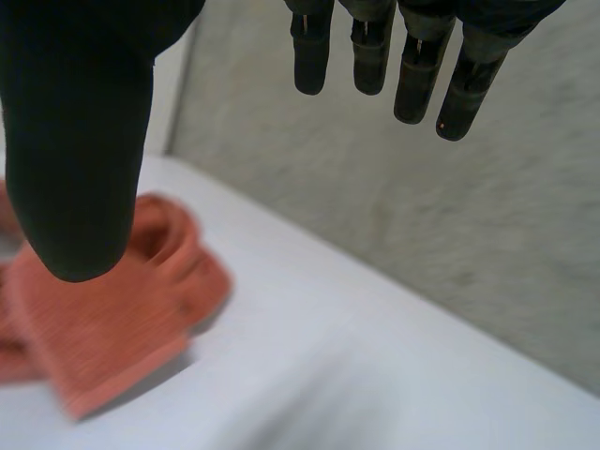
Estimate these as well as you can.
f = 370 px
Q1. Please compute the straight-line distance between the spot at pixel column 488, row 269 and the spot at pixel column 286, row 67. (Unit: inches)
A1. Approximately 21.7 in

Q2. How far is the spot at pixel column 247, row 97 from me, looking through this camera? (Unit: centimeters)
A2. Approximately 83.0 cm

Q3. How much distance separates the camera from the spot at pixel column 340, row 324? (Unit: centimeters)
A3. Approximately 51.9 cm

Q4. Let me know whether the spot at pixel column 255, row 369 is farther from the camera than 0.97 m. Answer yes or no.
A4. No

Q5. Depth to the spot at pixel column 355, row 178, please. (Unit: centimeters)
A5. Approximately 72.2 cm

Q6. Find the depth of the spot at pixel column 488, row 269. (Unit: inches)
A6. Approximately 24.4 in

